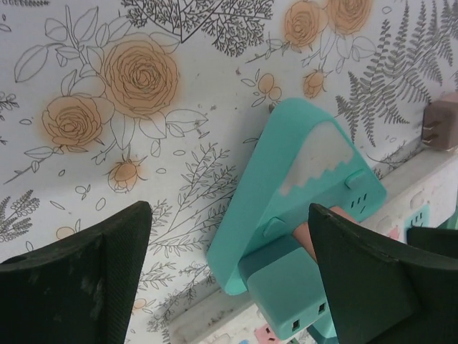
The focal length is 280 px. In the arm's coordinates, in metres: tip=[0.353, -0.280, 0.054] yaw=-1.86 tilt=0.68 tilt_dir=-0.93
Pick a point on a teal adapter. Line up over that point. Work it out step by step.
Teal adapter: at (304, 163)
Going straight down, the gripper lands at: (200, 181)
Error right in the image: about 0.044 m
Error up in the image: about 0.020 m
Image right, in the arm's axes = (cos(yaw), sin(yaw)) = (cos(-1.86), sin(-1.86)) = (-0.285, -0.958)
Image up, in the arm's axes = (-sin(yaw), cos(yaw)) = (0.958, -0.285)
Move = error right * image right + error up * image up = 0.044 * (-0.285, -0.958) + 0.020 * (0.958, -0.285) = (0.007, -0.048) m
New position = tip + move = (0.353, -0.280) + (0.007, -0.048) = (0.360, -0.328) m
Length of the move = sqrt(0.007^2 + (-0.048)^2) = 0.049 m
Lined up already (within 0.02 m)? 0.049 >= 0.02, so no
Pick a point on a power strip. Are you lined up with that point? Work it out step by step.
Power strip: at (422, 188)
Going straight down, the gripper lands at: (200, 181)
Error right in the image: about 0.199 m
Error up in the image: about -0.031 m
Image right, in the arm's axes = (cos(yaw), sin(yaw)) = (cos(-1.86), sin(-1.86)) = (-0.285, -0.958)
Image up, in the arm's axes = (-sin(yaw), cos(yaw)) = (0.958, -0.285)
Move = error right * image right + error up * image up = 0.199 * (-0.285, -0.958) + (-0.031) * (0.958, -0.285) = (-0.086, -0.182) m
New position = tip + move = (0.353, -0.280) + (-0.086, -0.182) = (0.267, -0.462) m
Length of the move = sqrt((-0.086)^2 + (-0.182)^2) = 0.201 m
Lined up (within 0.02 m)? 0.201 >= 0.02, so no
